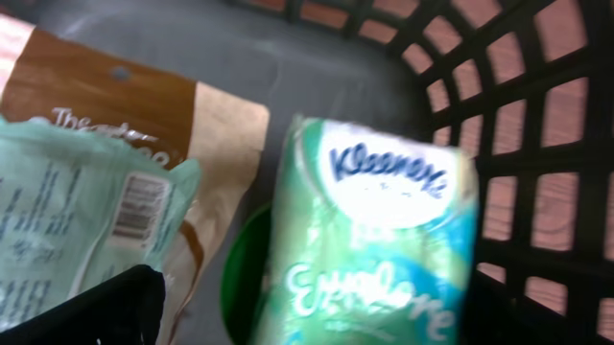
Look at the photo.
farther of the point at (475, 58) and the point at (554, 84):
point at (475, 58)
camera range to the point at (389, 331) (inches):
3.0
measured depth of the point at (296, 219) (inches):
3.0
the point at (143, 136)/the point at (235, 285) farther from lens:
point at (143, 136)
viewer distance to the point at (225, 315) (inches):
3.7
